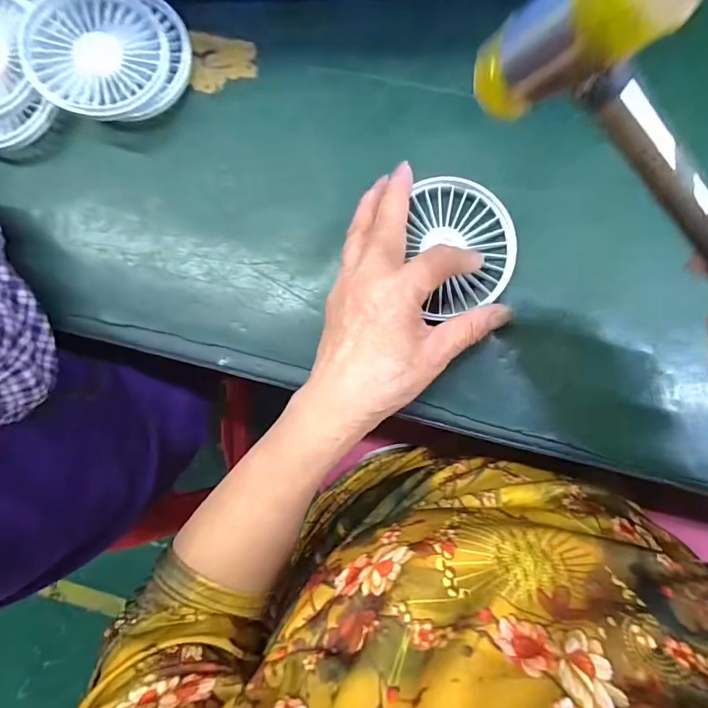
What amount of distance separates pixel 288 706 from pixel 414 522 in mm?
102

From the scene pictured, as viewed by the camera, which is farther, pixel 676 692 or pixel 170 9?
pixel 170 9

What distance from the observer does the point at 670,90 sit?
0.43 m

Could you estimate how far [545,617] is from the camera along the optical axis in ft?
0.61

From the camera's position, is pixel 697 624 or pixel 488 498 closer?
pixel 697 624

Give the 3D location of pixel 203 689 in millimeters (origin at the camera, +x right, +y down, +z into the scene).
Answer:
(-69, 157, 203)

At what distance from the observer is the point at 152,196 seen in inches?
13.29

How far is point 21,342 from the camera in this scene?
0.948 feet

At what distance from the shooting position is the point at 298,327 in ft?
1.02

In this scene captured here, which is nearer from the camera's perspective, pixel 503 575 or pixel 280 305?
pixel 503 575

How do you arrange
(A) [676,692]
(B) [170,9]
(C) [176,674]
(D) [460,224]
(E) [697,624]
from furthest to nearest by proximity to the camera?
1. (B) [170,9]
2. (D) [460,224]
3. (C) [176,674]
4. (E) [697,624]
5. (A) [676,692]

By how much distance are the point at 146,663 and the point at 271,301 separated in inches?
8.65

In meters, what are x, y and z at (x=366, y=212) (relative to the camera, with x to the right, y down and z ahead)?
(0.009, -0.086, 0.282)

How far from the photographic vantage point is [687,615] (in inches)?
7.37

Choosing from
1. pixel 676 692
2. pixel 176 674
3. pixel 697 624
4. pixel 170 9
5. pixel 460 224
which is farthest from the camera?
pixel 170 9

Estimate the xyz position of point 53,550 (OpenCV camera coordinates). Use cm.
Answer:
(-26.3, 17.4, 39.4)

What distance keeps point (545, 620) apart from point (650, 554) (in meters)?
0.08

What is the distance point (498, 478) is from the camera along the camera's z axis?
12.94 inches

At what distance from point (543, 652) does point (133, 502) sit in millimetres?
416

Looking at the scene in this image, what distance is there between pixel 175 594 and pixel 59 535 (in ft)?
0.68

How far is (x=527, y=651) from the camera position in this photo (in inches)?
6.70

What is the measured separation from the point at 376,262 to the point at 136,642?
0.806 feet

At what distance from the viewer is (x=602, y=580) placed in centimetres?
20.7
